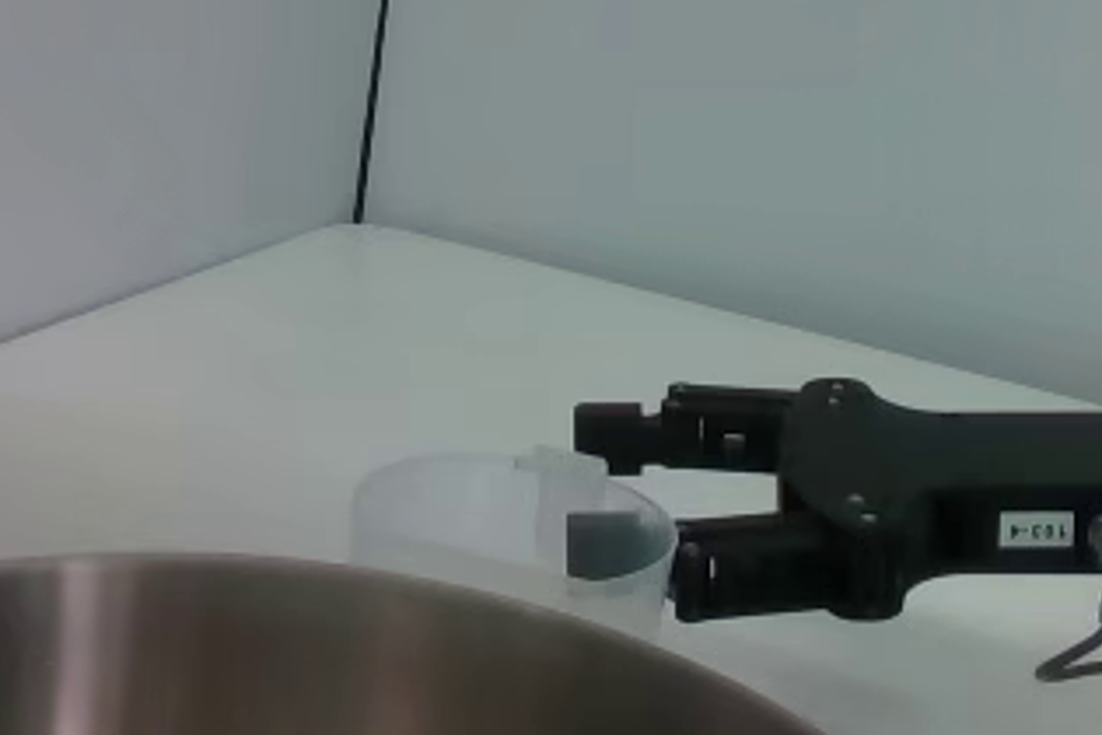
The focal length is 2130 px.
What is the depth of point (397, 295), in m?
0.874
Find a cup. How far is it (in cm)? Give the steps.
Location: (467, 509)
Edge pixels: (360, 483), (669, 559)
Span in the image = √((669 − 360)² + (559 − 483)²) = 318 px
Physical span ≈ 7.2 cm
Depth = focal length × physical span ÷ span in the image = 2130 × 7.2 ÷ 318 = 48.2 cm
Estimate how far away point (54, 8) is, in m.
0.721
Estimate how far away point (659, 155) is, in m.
0.943
